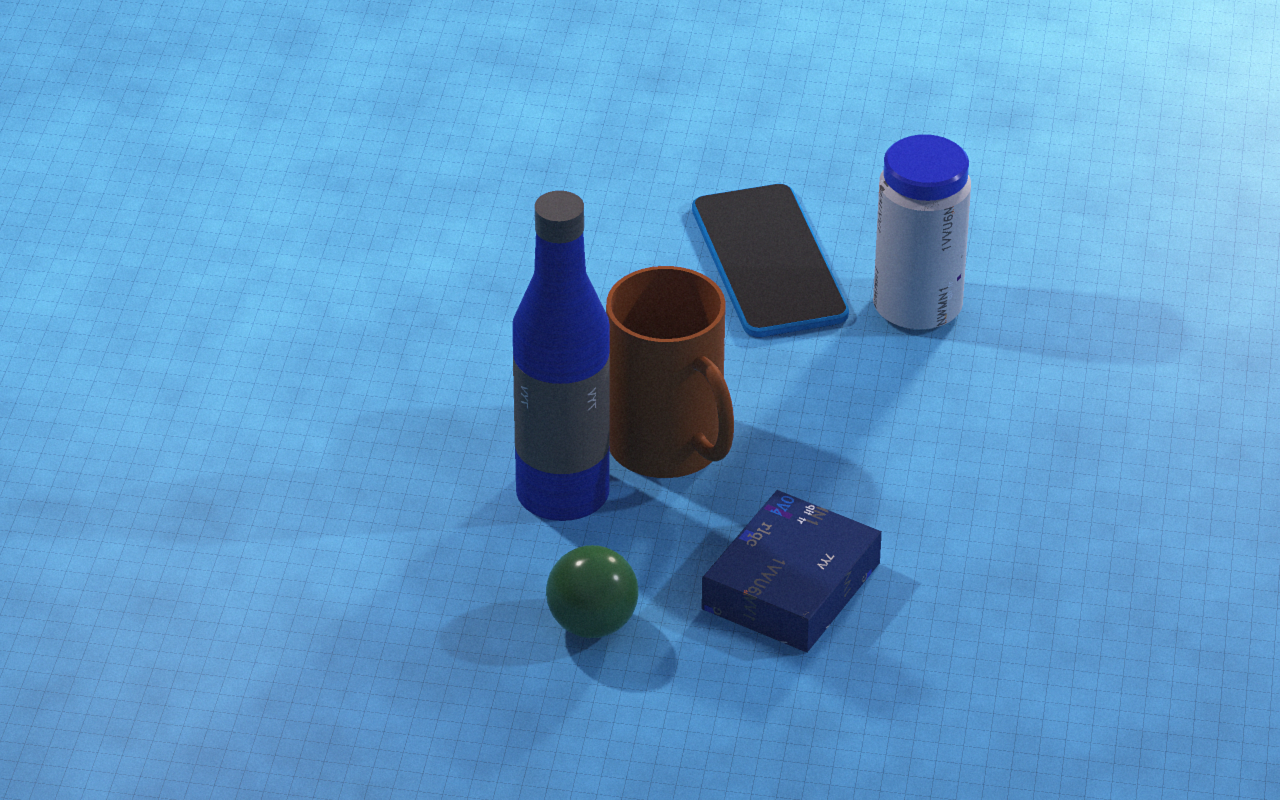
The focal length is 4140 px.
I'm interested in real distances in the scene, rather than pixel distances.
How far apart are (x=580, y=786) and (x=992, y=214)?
0.613 m

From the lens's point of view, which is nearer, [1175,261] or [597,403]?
[597,403]

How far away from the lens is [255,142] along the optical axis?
292.8 cm

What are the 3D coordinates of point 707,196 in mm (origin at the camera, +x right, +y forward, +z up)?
(47, 2870, 141)

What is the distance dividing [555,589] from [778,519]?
159 mm

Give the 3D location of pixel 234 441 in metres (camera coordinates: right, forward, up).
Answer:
(-0.263, 2.688, -0.027)

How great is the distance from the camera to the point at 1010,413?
8.895ft

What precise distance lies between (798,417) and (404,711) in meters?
0.365

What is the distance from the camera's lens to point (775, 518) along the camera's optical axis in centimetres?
259.1

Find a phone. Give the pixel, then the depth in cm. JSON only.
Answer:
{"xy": [769, 260], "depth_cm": 281.7}

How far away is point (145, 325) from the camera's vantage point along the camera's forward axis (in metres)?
2.776

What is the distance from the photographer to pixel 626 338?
259.8 centimetres

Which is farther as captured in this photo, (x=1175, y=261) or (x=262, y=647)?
(x=1175, y=261)

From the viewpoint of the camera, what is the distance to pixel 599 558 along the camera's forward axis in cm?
252.3

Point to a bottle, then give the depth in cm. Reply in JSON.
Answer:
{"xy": [561, 373], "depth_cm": 255.1}

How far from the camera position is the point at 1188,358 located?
9.034ft

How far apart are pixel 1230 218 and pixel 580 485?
0.543 metres

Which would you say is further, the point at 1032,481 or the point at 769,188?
the point at 769,188

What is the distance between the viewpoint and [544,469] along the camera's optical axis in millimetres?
2605
